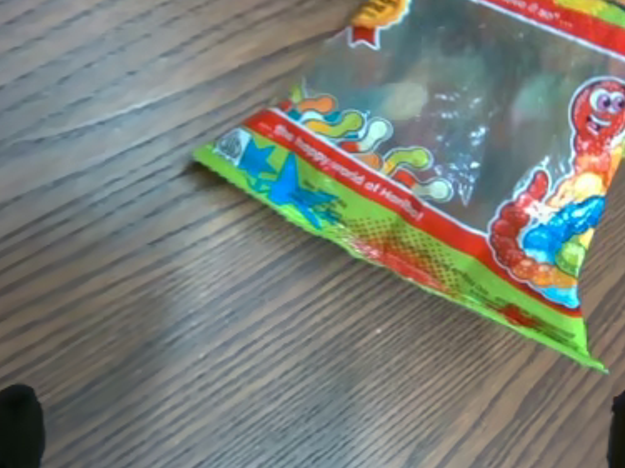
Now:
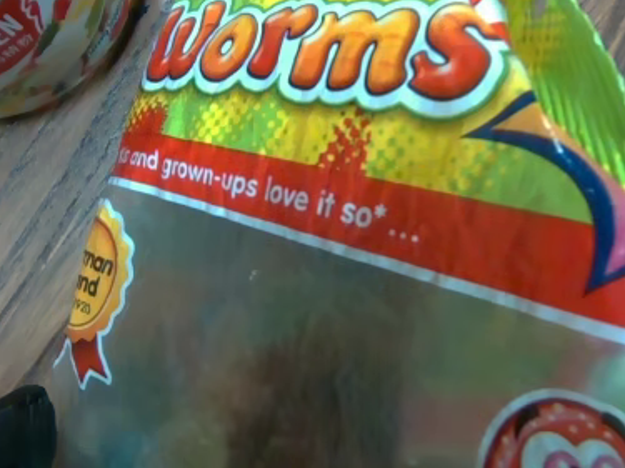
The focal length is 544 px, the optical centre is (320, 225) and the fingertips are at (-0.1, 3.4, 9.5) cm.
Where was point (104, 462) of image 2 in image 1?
[354, 81]
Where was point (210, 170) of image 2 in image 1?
out of view
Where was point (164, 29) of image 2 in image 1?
out of view
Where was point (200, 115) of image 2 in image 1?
out of view
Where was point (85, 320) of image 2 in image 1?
[370, 20]
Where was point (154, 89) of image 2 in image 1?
out of view
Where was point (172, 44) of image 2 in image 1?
out of view
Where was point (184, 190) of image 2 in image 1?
out of view
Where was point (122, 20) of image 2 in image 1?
out of view
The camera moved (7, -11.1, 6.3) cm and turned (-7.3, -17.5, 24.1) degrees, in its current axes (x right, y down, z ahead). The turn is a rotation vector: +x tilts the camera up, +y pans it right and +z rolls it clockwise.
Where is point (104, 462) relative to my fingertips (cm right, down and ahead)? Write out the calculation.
In image 1: (354, 81)
Lens distortion: small
Without the rotation = (354, 81) rotated by (7.3, 17.5, -24.1) degrees = (444, -42)
Disparity in y = -42 − 462 = -504 px
Pixels from centre = -42 − 225 = -267 px
Depth = (focal length × move down − pixels from centre × move ahead) / disparity = (544 × (-11.1) − (-267) × 6.3) / (-504) = (-6038.4 − (-1682.1)) / (-504) = -4356.3 / (-504) = 8.6 cm
Right of the camera = (x − centre x) × depth / focal length = (104 − 320) × 8.6 / 544 = -3.4 cm
Down from the camera = (y − centre y) × depth / focal length = (462 − 225) × 8.6 / 544 = 3.7 cm
From the fingertips = (right, down, depth) − fingertips = (-3.4, 3.7, 8.6) − (-0.1, 3.4, 9.5) = (-3.3, 0.3, -0.9) cm
If I closed now, would that point be between the fingertips? maybe
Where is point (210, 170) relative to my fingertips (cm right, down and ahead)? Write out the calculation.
In image 1: out of view, so can't triangulate
Depth ≈ 7.6 cm
Right of the camera = (x − centre x) × depth / focal length = (210 − 320) × 7.6 / 544 = -1.5 cm
Down from the camera = (y − centre y) × depth / focal length = (170 − 225) × 7.6 / 544 = -0.8 cm
From the fingertips = (right, down, depth) − fingertips = (-1.5, -0.8, 7.6) − (-0.1, 3.4, 9.5) = (-1.4, -4.2, -1.9) cm
If I closed now, would that point be between the fingertips? no
